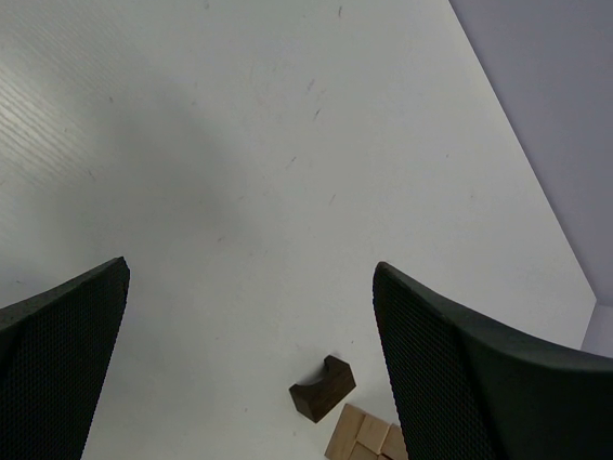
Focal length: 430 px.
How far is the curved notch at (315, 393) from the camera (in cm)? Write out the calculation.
Physical size ≈ 6.7 cm
Edge pixels: (297, 410), (348, 365)
Apparent size = sqrt((348 - 297)^2 + (410 - 365)^2) = 68 px
Depth = focal length * physical size / apparent size = 430 * 6.7 / 68 = 42.4 cm
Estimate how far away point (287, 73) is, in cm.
39.9
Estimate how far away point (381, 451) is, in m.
0.414
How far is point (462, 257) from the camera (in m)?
0.583
